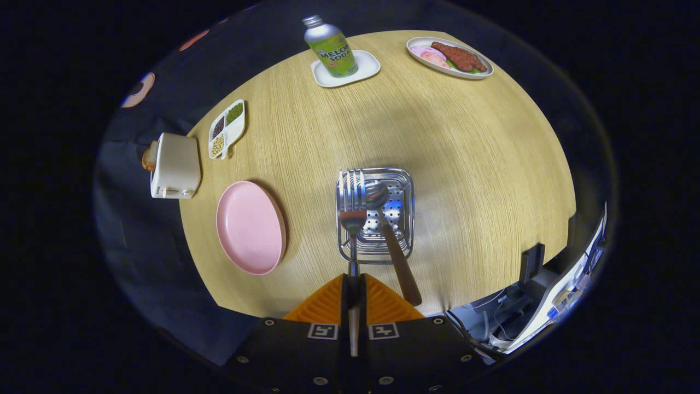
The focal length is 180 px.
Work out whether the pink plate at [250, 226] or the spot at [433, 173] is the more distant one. pink plate at [250, 226]
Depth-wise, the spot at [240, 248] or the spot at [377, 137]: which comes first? spot at [377, 137]
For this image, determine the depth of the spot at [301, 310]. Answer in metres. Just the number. 0.084
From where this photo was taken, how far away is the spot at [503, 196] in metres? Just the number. 0.222
